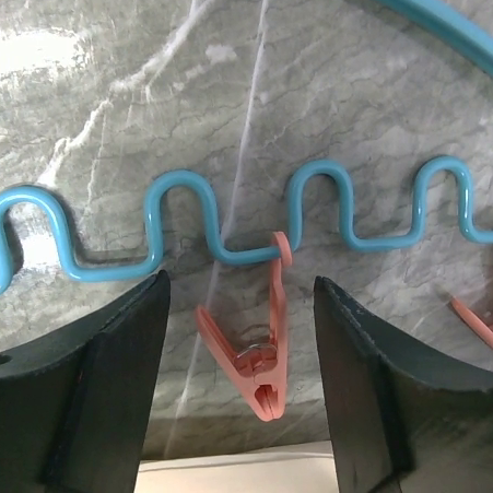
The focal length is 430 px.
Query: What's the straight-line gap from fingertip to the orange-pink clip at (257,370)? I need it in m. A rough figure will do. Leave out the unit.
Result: 0.04
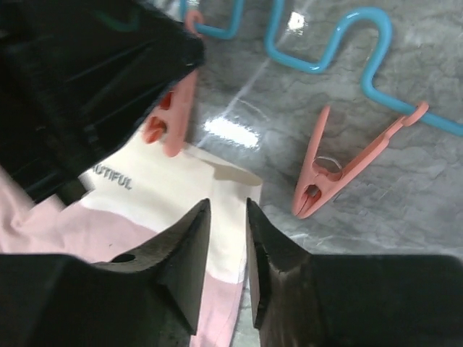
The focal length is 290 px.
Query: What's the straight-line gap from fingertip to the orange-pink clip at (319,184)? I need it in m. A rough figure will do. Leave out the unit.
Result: 0.05
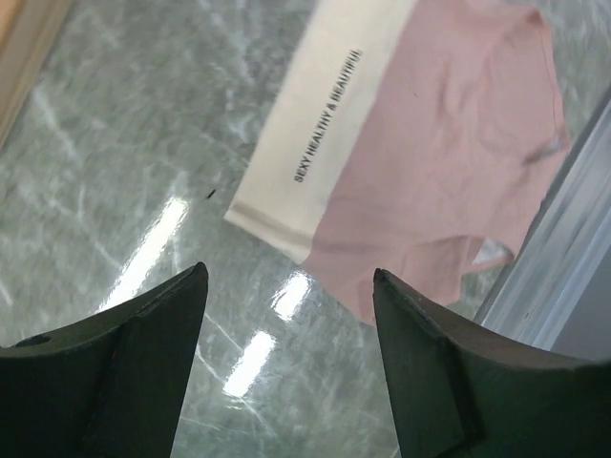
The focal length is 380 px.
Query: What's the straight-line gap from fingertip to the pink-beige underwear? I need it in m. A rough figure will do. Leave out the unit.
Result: 0.28
